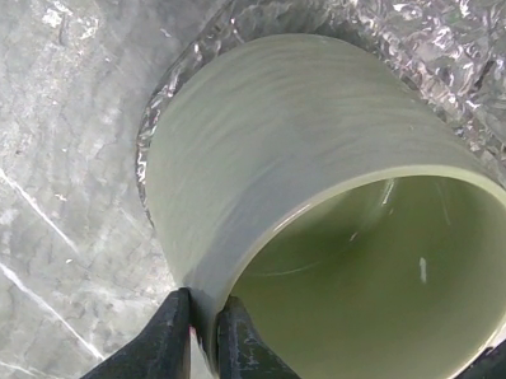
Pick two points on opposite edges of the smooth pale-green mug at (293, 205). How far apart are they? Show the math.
Physical size ≈ 12.4 cm
Opposite edges: (181, 90), (456, 373)
Apparent size = √((456 - 181)² + (373 - 90)²) = 395 px
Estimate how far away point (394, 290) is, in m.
0.190
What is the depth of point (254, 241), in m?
0.121
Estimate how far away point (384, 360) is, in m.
0.177
